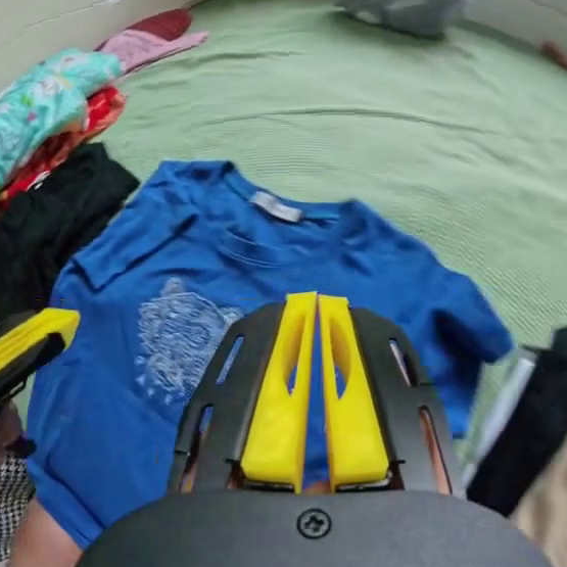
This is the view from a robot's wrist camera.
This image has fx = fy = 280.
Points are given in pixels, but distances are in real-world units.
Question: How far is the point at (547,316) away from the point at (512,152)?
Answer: That's roughly 29.9 cm.

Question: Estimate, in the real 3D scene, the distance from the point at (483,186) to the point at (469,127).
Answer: Approximately 16.9 cm.

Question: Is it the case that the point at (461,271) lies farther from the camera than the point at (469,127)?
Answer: no

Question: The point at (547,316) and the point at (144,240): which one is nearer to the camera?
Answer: The point at (547,316) is nearer the lens.

